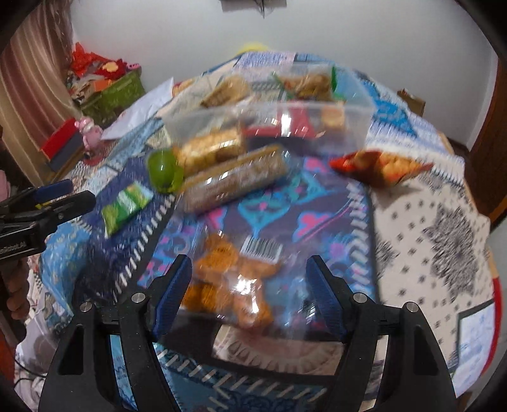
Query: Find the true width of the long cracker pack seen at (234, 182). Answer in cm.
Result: 4 centimeters
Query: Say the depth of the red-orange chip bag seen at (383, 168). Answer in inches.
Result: 5 inches
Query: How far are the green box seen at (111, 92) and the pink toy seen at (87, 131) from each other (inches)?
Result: 23 inches
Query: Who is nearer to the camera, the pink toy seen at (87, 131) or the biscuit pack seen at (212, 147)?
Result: The biscuit pack
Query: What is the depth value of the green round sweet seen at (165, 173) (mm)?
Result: 205 millimeters
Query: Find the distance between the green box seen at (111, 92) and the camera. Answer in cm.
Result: 98 centimeters
